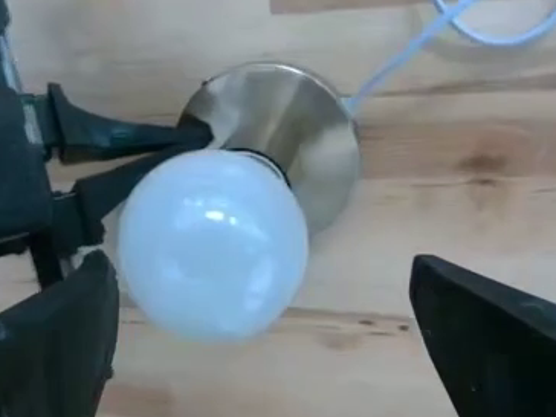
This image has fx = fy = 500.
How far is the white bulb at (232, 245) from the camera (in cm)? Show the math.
Real span ≈ 5.7 cm
Endpoints: (118, 245), (307, 245)
Apparent span = 307 − 118 = 189 px
Depth = focal length × real span ÷ apparent span = 500 × 5.7 ÷ 189 = 15.1 cm
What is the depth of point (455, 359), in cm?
8.9
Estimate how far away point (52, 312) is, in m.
0.077
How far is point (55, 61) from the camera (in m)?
0.285
